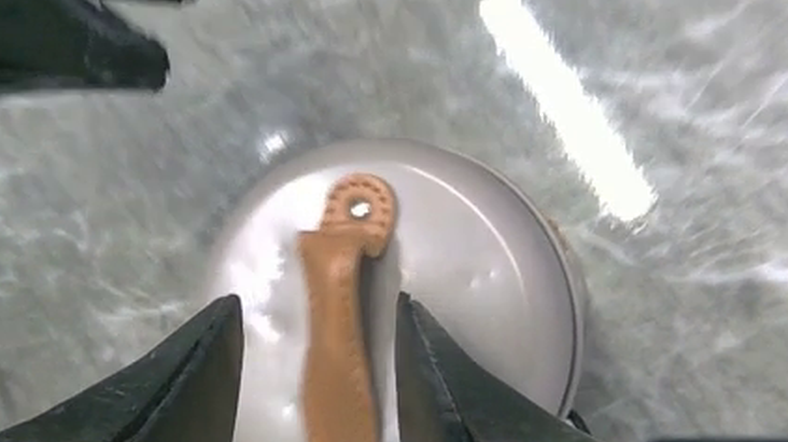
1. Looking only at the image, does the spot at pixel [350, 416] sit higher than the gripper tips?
no
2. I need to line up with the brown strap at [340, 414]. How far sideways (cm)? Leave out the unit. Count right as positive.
0.5
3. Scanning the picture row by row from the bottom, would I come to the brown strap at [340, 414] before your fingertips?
yes
